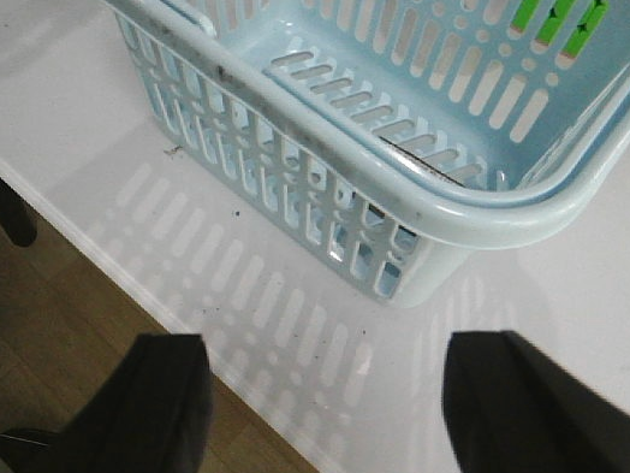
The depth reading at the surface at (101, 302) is 128.5 cm.
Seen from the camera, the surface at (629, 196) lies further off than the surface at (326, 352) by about 8.1 cm.
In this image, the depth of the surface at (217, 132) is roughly 37.4 cm.
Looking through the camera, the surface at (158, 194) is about 43.8 cm away.
